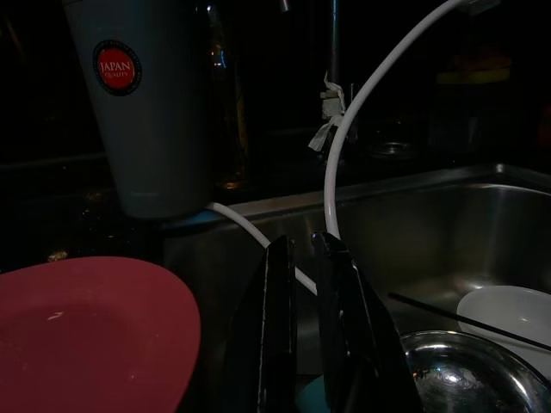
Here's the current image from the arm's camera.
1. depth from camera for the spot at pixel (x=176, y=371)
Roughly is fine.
Around 17 cm.
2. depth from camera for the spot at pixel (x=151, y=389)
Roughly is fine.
Around 16 cm.
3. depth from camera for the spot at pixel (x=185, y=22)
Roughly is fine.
Around 33 cm.
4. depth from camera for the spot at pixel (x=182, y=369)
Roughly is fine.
Around 17 cm.
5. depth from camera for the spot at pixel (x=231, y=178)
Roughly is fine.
Around 46 cm.
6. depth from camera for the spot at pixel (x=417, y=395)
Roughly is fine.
Around 6 cm.
